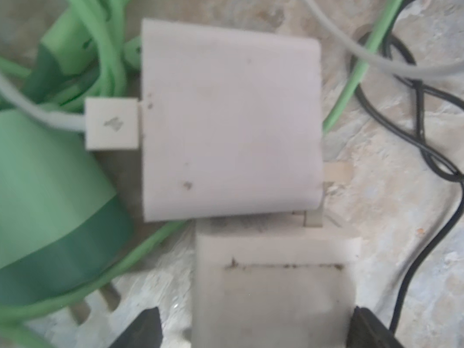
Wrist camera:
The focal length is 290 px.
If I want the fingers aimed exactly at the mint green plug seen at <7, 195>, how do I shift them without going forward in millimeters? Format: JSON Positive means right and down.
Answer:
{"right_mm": -61, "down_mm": -47}
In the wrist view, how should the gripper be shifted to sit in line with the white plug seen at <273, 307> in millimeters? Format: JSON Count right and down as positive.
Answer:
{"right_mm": 5, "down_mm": -18}
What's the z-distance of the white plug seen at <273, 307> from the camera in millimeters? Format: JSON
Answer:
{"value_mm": 78}
